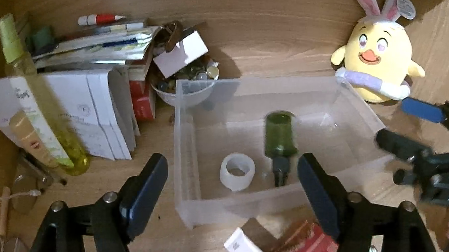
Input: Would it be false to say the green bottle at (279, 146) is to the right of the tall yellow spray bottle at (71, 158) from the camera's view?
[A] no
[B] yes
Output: A
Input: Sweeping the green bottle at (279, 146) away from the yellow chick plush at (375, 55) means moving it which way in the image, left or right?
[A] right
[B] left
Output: B
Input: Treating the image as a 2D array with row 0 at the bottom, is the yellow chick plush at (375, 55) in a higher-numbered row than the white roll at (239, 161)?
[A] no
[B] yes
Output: B
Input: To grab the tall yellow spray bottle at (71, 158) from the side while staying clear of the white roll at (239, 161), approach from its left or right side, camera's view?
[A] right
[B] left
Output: B
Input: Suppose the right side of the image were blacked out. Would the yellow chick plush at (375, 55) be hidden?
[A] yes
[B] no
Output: A
